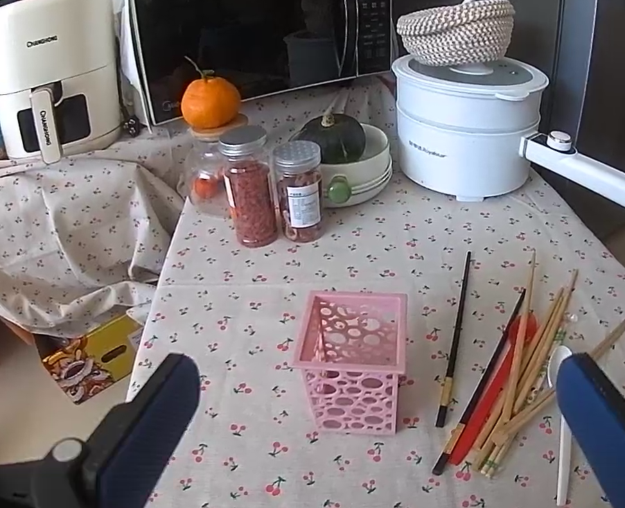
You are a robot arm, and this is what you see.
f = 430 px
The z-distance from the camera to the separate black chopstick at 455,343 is 15.4 inches.
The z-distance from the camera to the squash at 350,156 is 22.6 inches.
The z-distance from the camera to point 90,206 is 24.4 inches.
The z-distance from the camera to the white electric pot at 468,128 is 20.0 inches.
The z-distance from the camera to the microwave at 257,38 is 24.0 inches.
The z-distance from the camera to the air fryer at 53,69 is 20.9 inches.
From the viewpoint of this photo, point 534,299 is 16.8 inches away.
